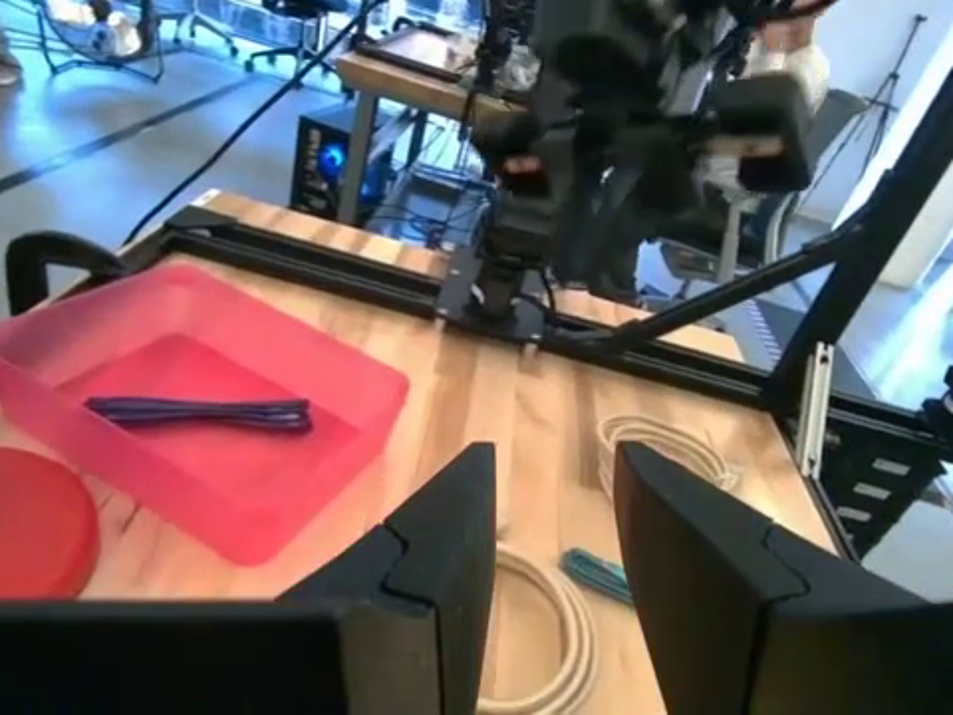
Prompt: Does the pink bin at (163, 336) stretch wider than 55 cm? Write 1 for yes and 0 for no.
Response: 0

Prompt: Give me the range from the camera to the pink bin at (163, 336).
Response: 58.6 cm

